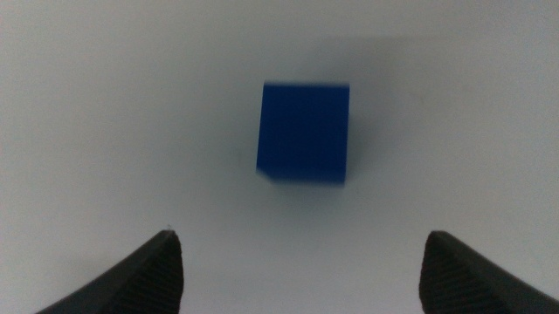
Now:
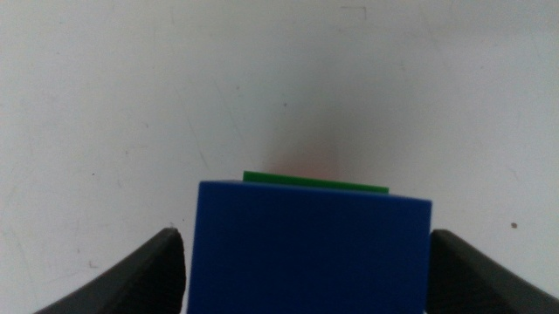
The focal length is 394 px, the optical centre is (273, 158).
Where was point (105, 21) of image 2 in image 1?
out of view
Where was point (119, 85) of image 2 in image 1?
out of view
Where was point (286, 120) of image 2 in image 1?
out of view
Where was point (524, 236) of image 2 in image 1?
out of view
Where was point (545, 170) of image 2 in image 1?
out of view
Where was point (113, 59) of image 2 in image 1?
out of view
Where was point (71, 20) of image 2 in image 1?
out of view
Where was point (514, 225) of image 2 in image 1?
out of view
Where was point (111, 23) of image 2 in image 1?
out of view
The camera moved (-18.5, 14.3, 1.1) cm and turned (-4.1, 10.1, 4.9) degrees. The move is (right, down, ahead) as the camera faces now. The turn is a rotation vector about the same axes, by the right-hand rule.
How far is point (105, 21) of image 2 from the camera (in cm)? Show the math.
Same point in image 1: out of view, so can't triangulate
Depth ~ 23.9 cm
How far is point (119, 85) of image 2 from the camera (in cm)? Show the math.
Same point in image 1: out of view, so can't triangulate
Depth ~ 23.5 cm
